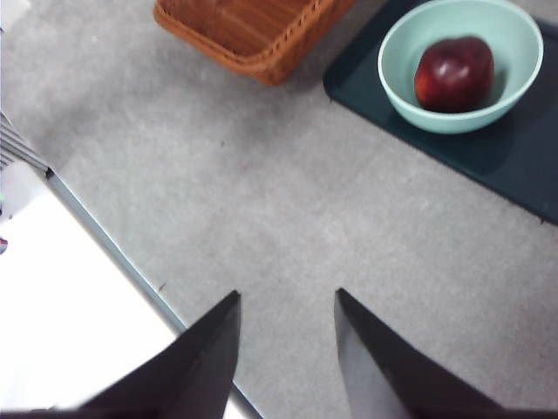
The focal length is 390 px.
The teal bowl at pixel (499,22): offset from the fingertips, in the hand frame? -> The fingertips need to go 17.8 cm right, 9.8 cm up and 25.9 cm forward.
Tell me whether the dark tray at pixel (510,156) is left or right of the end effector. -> That's right.
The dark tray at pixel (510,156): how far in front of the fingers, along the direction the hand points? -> Roughly 21.4 cm.
